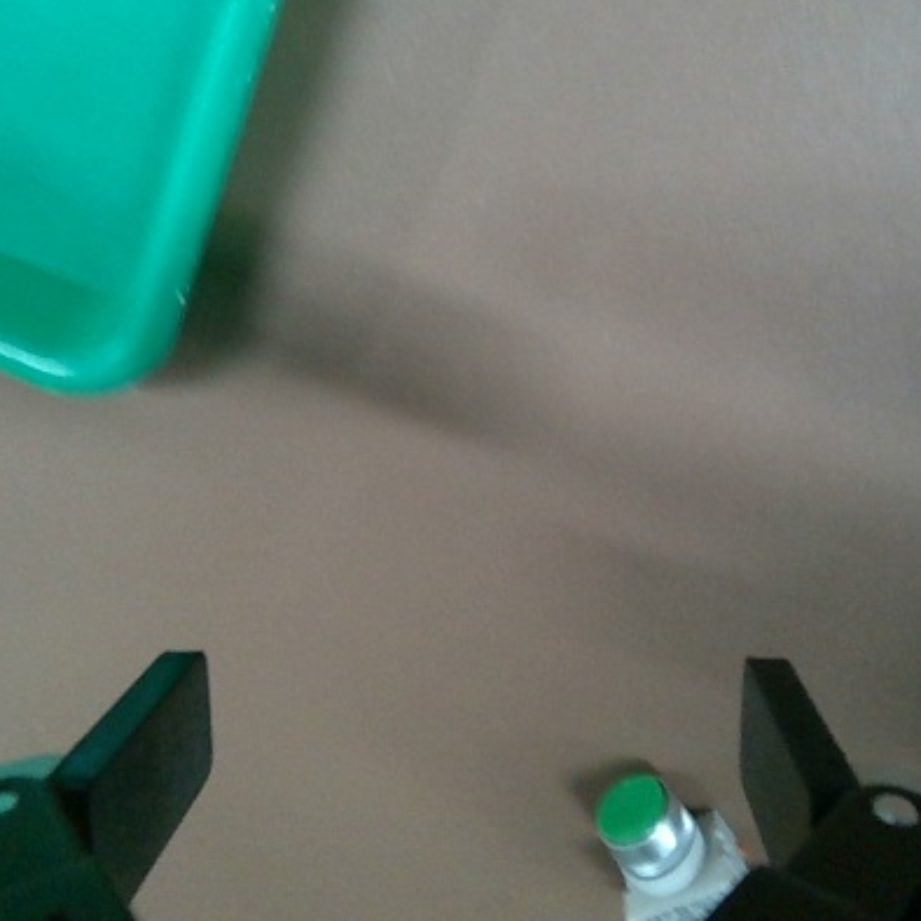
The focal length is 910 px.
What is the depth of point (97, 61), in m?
0.223
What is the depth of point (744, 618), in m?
0.273
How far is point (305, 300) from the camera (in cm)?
24.4
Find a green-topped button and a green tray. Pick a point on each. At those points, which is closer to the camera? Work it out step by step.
Green-topped button: at (634, 805), depth ≈ 28.2 cm
Green tray: at (10, 115), depth ≈ 22.8 cm
Comparison: 22.8 < 28.2
Closer to the camera: green tray
